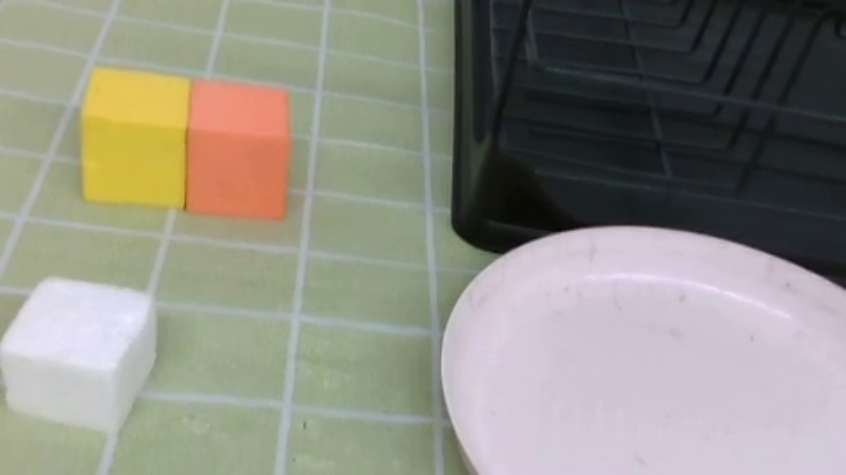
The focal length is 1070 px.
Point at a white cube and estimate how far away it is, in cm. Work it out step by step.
Position in the image: (77, 353)
Edge pixels: (3, 336), (150, 368)
Apparent size = √((150 - 3)² + (368 - 336)²) = 150 px
True size ≈ 4.3 cm
Distance = focal length × true size / apparent size = 1070 × 4.3 / 150 = 30.7 cm
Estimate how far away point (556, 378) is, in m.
0.380
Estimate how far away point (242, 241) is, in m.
0.404
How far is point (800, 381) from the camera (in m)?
0.406
